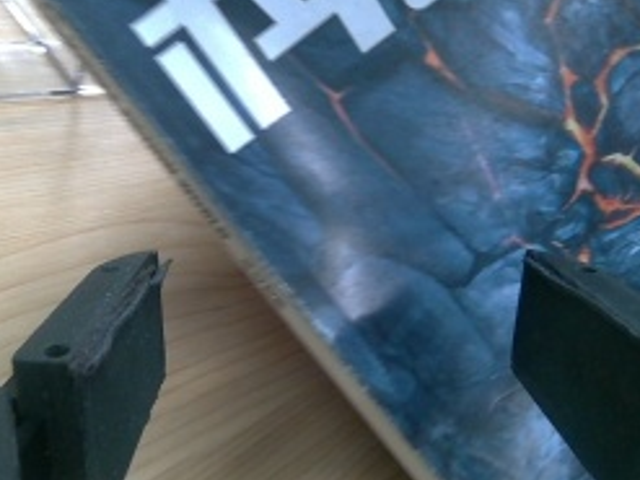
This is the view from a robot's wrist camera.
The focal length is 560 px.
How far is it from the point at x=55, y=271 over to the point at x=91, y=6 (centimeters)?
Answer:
Approx. 10.1 centimeters.
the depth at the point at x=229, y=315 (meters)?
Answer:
Approx. 0.188 meters.
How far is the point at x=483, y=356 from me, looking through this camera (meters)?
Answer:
Approx. 0.118 meters.
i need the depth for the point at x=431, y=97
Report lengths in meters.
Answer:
Approx. 0.114 meters.
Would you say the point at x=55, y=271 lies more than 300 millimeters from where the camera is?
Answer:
Nope.
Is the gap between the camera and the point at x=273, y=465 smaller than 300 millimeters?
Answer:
Yep.
